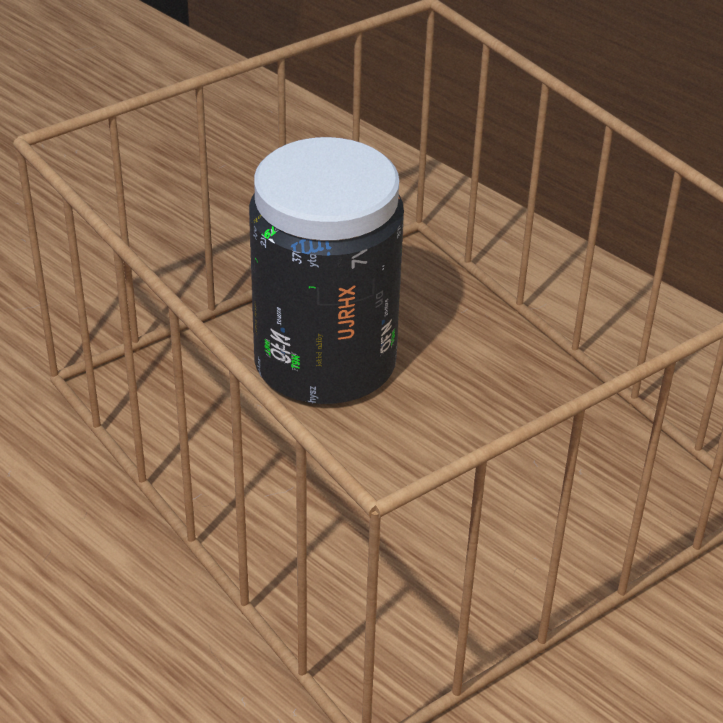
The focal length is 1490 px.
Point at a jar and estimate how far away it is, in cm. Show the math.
Position in the image: (325, 269)
Edge pixels: (326, 137), (326, 403)
Span in the image = 403 - 137 = 266 px
Actual span: about 13.9 cm
Distance from the camera = focal length * actual span / span in the image = 1490 * 13.9 / 266 = 77.9 cm
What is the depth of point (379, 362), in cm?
79.1
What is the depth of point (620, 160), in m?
2.587
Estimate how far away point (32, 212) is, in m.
0.732
